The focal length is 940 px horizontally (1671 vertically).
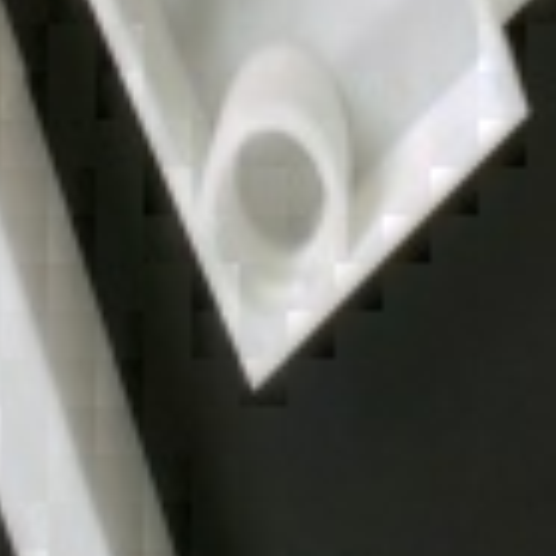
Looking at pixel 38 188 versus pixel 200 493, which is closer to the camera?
pixel 38 188

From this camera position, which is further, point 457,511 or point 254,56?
point 457,511

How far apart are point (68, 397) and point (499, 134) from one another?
10.6cm

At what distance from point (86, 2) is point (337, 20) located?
62mm

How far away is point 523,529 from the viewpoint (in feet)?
0.830

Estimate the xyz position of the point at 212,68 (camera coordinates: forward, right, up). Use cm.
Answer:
(23.0, -1.6, 2.9)

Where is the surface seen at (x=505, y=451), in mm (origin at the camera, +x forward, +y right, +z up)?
(248, 60, -26)

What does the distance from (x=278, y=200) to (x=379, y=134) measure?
2.7 centimetres

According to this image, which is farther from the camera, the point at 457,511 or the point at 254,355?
the point at 457,511

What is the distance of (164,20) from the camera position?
22.6 cm

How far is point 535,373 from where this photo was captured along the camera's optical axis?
0.242 m

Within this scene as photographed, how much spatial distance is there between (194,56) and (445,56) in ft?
0.200

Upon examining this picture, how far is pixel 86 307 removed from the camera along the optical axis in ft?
0.804

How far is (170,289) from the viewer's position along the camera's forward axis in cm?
24.8

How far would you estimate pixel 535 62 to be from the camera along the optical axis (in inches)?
8.80

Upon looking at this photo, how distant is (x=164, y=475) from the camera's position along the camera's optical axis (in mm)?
261

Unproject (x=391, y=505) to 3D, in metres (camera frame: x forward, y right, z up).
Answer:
(0.256, 0.031, -0.034)

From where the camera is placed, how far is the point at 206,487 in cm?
26.0

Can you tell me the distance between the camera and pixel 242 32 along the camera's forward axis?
22.7cm

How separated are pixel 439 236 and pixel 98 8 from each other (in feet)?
0.296
